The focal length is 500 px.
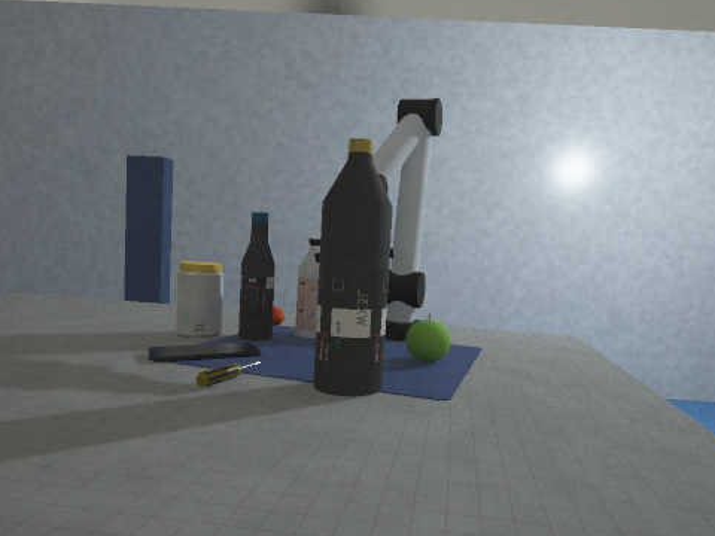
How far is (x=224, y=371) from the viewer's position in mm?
642

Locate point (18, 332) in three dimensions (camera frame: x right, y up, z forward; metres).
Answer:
(-0.574, -0.112, 0.908)

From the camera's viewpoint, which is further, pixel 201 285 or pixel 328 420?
pixel 201 285

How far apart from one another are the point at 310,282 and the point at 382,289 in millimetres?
374

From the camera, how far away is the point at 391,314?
100.6cm

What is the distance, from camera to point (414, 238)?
1009mm

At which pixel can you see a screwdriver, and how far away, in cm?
[221, 374], 63.5 cm

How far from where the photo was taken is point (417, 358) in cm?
79.7

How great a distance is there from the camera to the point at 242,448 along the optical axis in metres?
0.443

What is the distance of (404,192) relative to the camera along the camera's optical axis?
1.024 metres

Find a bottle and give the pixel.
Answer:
(353, 279)

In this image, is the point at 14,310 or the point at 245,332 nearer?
the point at 245,332

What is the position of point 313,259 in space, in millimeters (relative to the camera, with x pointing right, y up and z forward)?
(-83, 15, 976)

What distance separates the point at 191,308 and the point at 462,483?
662mm

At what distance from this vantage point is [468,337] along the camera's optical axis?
3.532 ft

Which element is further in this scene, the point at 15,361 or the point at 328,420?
the point at 15,361

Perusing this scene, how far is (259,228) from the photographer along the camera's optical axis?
3.042 feet

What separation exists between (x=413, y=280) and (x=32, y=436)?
2.187 ft

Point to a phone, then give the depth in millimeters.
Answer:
[203, 352], 773 millimeters

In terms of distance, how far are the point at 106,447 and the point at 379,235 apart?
345 millimetres

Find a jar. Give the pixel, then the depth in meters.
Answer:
(198, 300), 0.922 meters
